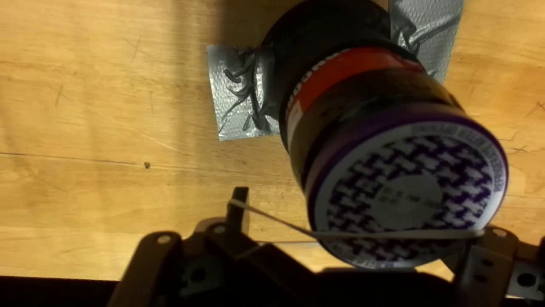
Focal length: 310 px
The depth of the spot at pixel column 359, row 121 is 10.1 cm.
The spot at pixel column 213, row 224 appears at a camera distance of 11.8 cm.
The distance between the lens and the spot at pixel column 82, row 74 is 20.9 cm.
Relative to the camera, the spot at pixel column 84, row 106 sits at a depth of 22.2 cm.
As the crow flies, the spot at pixel column 232, row 26 to the spot at pixel column 213, row 224 is 13.2 cm.
Between the spot at pixel column 116, row 293 and the spot at pixel column 232, row 26, the object deeper in the scene is the spot at pixel column 232, row 26.
From the viewpoint of this photo, the spot at pixel column 320, row 114 is 11.9 cm away.
